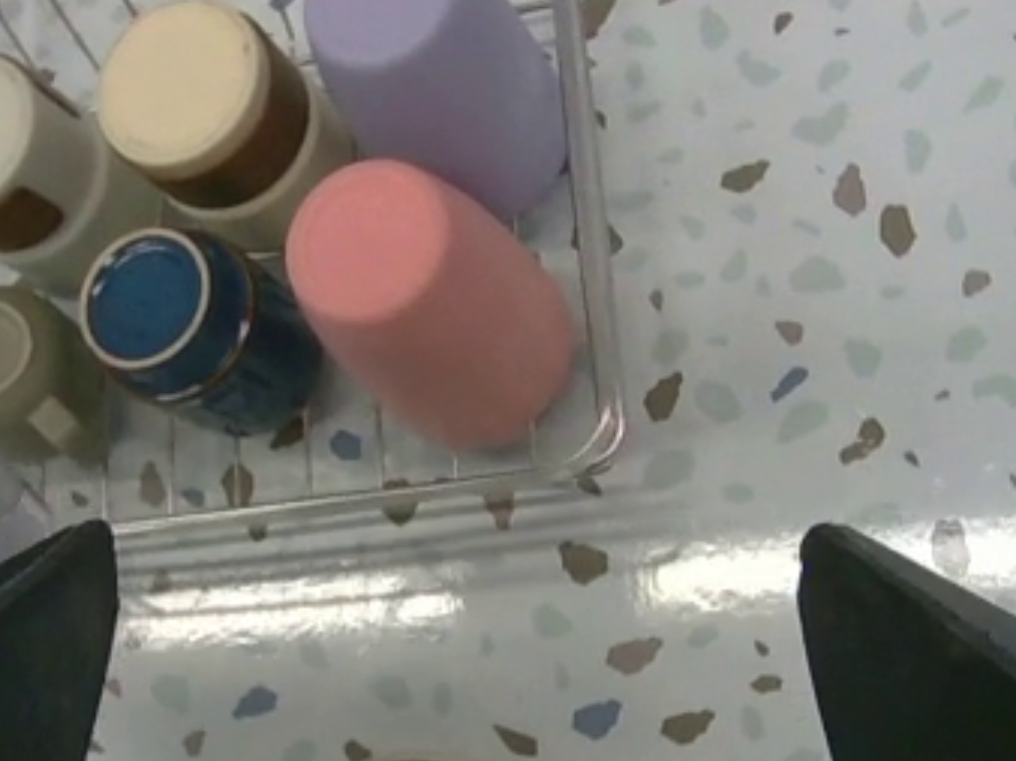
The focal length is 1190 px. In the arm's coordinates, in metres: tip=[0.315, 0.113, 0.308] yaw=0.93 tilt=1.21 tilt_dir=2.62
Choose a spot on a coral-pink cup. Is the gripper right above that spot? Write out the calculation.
Coral-pink cup: at (419, 290)
Going straight down, the gripper lands at: (719, 711)
Gap right in the picture ≈ -0.062 m
Gap up in the picture ≈ 0.110 m
Picture right, in the arm's axes = (cos(yaw), sin(yaw)) = (cos(0.93), sin(0.93)) = (0.598, 0.802)
Picture up, in the arm's axes = (-sin(yaw), cos(yaw)) = (-0.802, 0.598)
Move = gap right × picture right + gap up × picture up = -0.062 × (0.598, 0.802) + 0.110 × (-0.802, 0.598) = (-0.125, 0.016) m
Goal = tip + move = (0.315, 0.113) + (-0.125, 0.016) = (0.190, 0.129) m
Length of the move = √((-0.125)² + 0.016²) = 0.126 m
Lined up (within 0.02 m)? 0.126 ≥ 0.02, so no
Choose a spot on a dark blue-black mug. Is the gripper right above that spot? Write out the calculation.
Dark blue-black mug: at (196, 332)
Going straight down, the gripper lands at: (719, 711)
Gap right in the picture ≈ -0.149 m
Gap up in the picture ≈ 0.117 m
Picture right, in the arm's axes = (cos(yaw), sin(yaw)) = (cos(0.93), sin(0.93)) = (0.598, 0.802)
Picture up, in the arm's axes = (-sin(yaw), cos(yaw)) = (-0.802, 0.598)
Move = gap right × picture right + gap up × picture up = -0.149 × (0.598, 0.802) + 0.117 × (-0.802, 0.598) = (-0.183, -0.050) m
Goal = tip + move = (0.315, 0.113) + (-0.183, -0.050) = (0.132, 0.063) m
Length of the move = √((-0.183)² + (-0.050)²) = 0.190 m
Lined up (within 0.02 m)? 0.190 ≥ 0.02, so no
